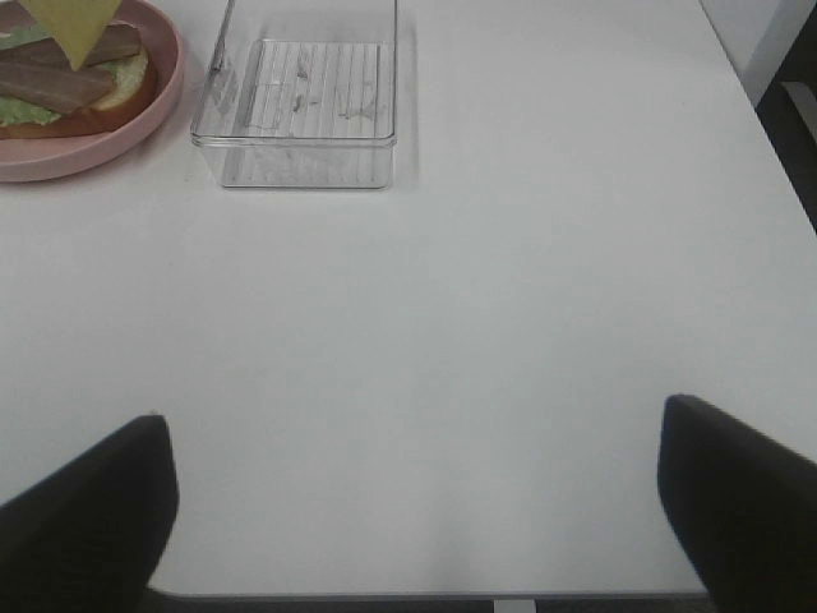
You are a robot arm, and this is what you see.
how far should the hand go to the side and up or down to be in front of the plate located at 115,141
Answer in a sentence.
Correction is 19 cm to the left and 1 cm up.
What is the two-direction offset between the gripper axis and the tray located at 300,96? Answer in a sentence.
Slide 8 cm to the left and 3 cm up.
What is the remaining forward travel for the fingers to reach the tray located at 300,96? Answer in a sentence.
The tray located at 300,96 is 42 cm ahead.
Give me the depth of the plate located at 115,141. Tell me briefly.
Around 44 cm.
